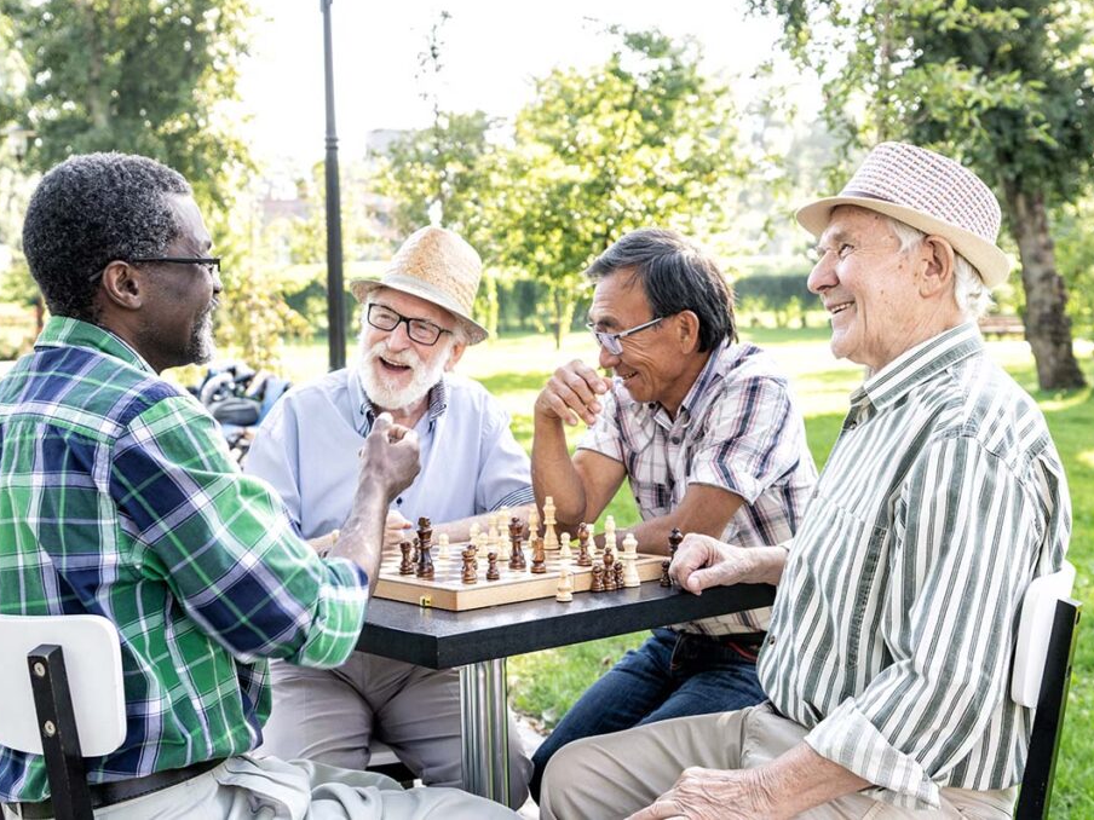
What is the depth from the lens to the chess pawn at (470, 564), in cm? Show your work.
Edges: (469, 544), (469, 584)
Physical span across the line of sight ≈ 8.6 cm
Span in the image = 584 − 544 = 40 px
Focal length ≈ 1300 px
Distance = focal length × physical span / span in the image = 1300 × 8.6 / 40 = 279.5 cm
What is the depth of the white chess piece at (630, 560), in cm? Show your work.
Edges: (629, 532), (632, 587)
Physical span across the line of sight ≈ 12.7 cm
Span in the image = √((632 − 629)² + (587 − 532)²) = 55 px
Distance = focal length × physical span / span in the image = 1300 × 12.7 / 55 = 300.2 cm
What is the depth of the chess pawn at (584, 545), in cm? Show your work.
Edges: (585, 524), (585, 566)
Physical span across the line of sight ≈ 9.9 cm
Span in the image = 566 − 524 = 42 px
Distance = focal length × physical span / span in the image = 1300 × 9.9 / 42 = 306.4 cm
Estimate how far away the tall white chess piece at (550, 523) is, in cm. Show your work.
Edges: (548, 495), (552, 550)
Physical span across the line of sight ≈ 14.7 cm
Span in the image = √((552 − 548)² + (550 − 495)²) = 55 px
Distance = focal length × physical span / span in the image = 1300 × 14.7 / 55 = 347.5 cm
